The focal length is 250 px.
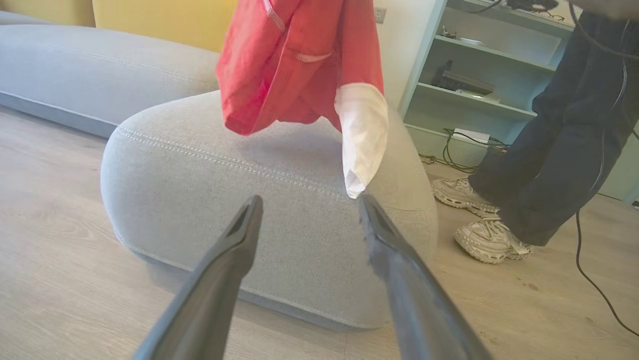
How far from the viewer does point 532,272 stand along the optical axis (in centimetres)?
81.2

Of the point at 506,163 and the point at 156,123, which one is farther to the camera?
the point at 506,163

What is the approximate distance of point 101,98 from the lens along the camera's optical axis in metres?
0.823

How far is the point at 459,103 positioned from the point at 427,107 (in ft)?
0.659

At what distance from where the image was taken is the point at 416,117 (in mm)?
1661

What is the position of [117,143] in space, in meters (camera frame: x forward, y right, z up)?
(0.373, -0.311, 0.047)

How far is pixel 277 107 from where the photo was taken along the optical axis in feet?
0.939

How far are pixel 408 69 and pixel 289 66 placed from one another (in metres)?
1.576

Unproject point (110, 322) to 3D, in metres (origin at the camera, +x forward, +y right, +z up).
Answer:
(0.431, -0.380, -0.273)

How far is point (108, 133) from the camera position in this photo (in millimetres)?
898

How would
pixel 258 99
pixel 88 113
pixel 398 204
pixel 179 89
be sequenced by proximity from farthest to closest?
1. pixel 88 113
2. pixel 179 89
3. pixel 398 204
4. pixel 258 99

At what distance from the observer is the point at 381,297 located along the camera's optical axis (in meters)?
0.371

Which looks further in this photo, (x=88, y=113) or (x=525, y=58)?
(x=525, y=58)

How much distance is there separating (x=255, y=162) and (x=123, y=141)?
0.704 ft

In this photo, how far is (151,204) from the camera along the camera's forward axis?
0.383 meters

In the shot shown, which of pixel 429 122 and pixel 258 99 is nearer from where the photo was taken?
pixel 258 99

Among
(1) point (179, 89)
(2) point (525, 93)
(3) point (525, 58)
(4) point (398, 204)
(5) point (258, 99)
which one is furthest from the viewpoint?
(2) point (525, 93)

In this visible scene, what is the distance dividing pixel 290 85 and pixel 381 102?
10.6cm

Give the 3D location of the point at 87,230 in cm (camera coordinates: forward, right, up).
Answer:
(58.7, -57.1, -14.0)

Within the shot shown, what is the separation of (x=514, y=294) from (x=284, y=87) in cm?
88.3

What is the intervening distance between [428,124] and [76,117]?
72.66 inches

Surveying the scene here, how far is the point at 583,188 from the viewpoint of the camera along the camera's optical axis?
62.6cm

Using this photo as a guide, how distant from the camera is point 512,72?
4.828 feet
